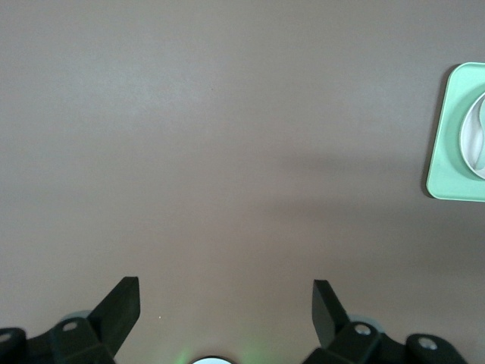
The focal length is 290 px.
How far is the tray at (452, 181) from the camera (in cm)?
57.3
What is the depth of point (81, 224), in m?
0.616
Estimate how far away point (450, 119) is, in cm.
57.4
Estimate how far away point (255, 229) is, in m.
0.621
